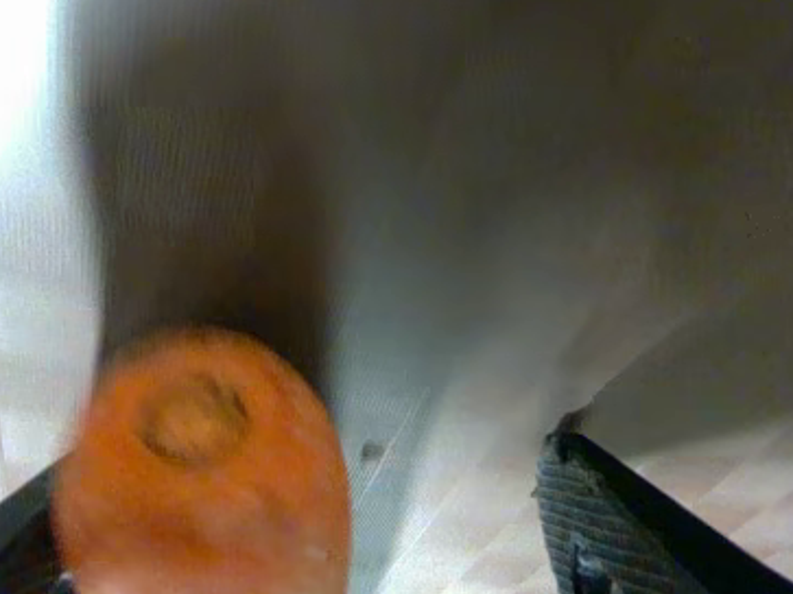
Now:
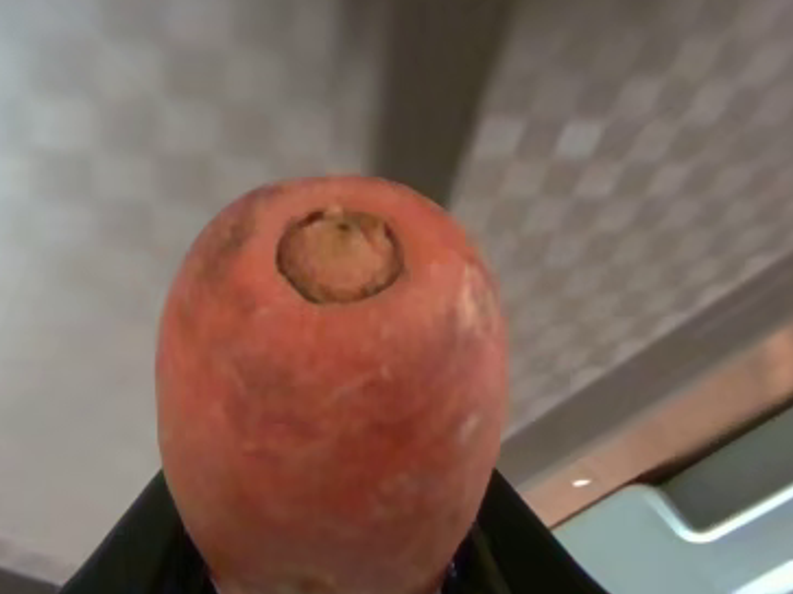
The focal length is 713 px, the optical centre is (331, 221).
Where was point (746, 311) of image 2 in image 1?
out of view
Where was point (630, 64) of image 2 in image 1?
out of view
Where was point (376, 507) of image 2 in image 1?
moved
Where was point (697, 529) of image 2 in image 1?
out of view
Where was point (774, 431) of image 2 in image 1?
out of view
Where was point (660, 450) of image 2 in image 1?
out of view
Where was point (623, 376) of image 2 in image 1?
out of view
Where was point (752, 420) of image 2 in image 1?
out of view
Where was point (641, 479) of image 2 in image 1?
out of view
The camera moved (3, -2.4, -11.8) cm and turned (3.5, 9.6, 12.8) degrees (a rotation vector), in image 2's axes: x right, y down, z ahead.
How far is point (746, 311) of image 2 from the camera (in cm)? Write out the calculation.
Same point in image 1: out of view, so can't triangulate
Depth by eye ≈ 26.1 cm
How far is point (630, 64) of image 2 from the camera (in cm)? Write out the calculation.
Same point in image 1: out of view, so can't triangulate
Depth by eye ≈ 17.5 cm
